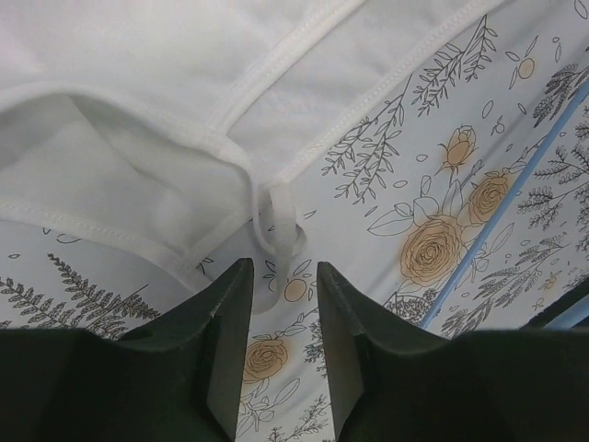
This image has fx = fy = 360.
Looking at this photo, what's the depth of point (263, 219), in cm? Around 15.6 cm.
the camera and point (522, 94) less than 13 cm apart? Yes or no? No.
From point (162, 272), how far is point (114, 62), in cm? Around 8.0 cm.
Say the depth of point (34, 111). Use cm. Around 11.5 cm.
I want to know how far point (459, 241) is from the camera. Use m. Around 0.198 m.
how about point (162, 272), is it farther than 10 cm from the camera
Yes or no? Yes.
